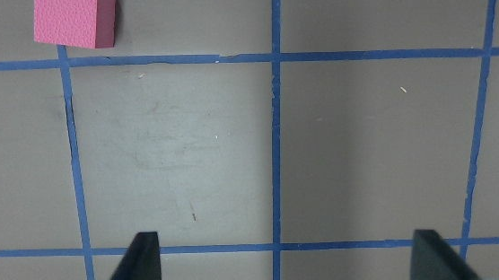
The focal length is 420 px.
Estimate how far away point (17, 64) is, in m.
0.478
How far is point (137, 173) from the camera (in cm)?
51.3
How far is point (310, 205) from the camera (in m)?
0.527
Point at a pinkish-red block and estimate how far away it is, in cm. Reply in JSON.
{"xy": [73, 13], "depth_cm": 40.6}
